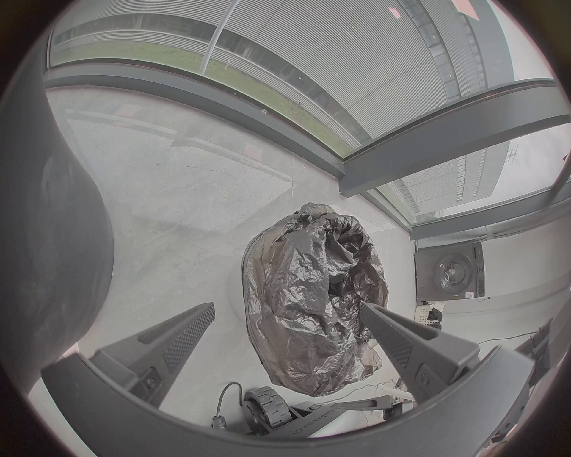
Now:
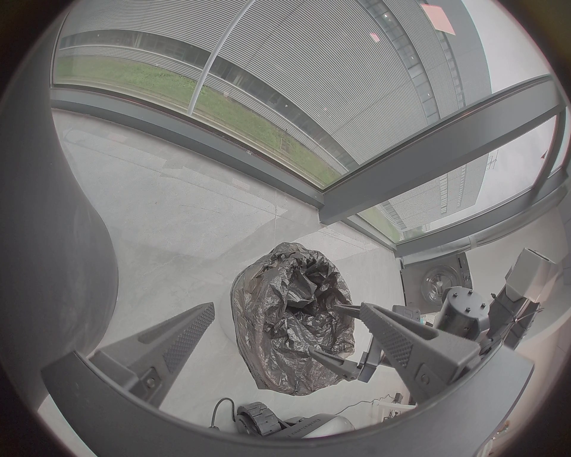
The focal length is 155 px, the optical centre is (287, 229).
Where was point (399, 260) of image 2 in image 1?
[413, 242]
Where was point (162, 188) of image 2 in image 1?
[165, 148]
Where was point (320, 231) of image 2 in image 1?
[339, 203]
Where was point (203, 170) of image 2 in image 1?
[212, 129]
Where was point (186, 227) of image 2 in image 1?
[192, 190]
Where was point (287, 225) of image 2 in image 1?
[305, 193]
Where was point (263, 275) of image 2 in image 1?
[286, 239]
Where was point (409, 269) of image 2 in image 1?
[422, 253]
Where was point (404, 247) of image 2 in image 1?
[419, 230]
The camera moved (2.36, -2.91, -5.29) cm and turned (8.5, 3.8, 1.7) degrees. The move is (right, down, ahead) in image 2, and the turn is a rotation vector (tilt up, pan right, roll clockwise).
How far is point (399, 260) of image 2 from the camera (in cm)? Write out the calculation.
Match in image 1: (413, 242)
Lens distortion: too large to triangulate
Depth ~ 168.5 cm
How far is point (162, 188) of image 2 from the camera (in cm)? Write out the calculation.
Match in image 1: (165, 148)
Lens distortion: too large to triangulate
Depth ~ 33.1 cm
